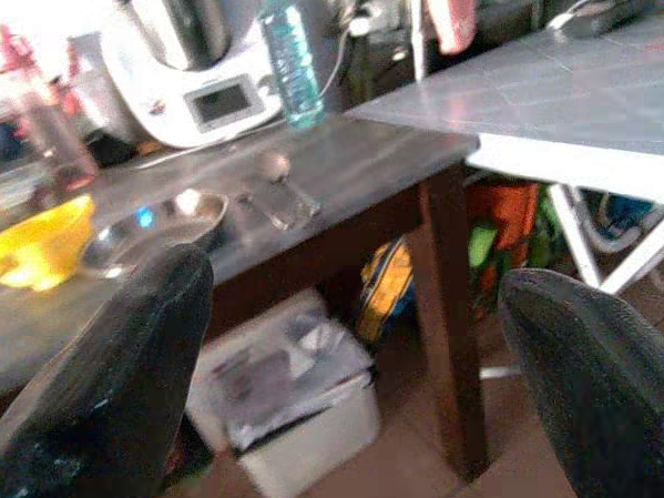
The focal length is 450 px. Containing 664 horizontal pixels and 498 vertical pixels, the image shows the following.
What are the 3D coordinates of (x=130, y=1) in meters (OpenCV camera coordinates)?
(-0.350, -0.428, 0.764)

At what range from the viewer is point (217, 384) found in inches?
36.75

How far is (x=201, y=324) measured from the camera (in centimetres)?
9.5

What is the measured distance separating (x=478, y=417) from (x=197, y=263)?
853mm

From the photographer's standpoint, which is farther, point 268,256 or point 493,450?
point 493,450

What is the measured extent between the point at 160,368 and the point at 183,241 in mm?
422

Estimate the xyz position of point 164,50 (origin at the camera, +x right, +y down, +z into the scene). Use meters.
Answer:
(-0.299, -0.354, 0.789)

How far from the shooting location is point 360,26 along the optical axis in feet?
2.934

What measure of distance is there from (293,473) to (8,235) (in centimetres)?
71.1

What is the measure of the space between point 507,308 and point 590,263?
782 mm

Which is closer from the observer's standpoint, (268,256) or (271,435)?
(268,256)

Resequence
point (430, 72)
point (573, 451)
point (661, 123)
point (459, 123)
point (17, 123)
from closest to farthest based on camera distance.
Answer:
point (573, 451)
point (661, 123)
point (459, 123)
point (17, 123)
point (430, 72)

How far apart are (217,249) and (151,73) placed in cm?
49.7

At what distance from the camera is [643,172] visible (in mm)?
399

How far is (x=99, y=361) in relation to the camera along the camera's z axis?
0.205 feet

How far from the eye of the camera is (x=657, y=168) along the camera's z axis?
0.388m

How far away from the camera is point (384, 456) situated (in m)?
0.996

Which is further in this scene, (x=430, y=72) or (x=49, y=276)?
(x=430, y=72)

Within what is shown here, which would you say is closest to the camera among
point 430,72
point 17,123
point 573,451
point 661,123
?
point 573,451

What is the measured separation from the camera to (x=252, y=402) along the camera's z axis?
87.5cm

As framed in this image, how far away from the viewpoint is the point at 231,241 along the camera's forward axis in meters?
0.456

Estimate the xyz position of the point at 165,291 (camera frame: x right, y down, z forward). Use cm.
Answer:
(-2.9, 0.7, 7.8)
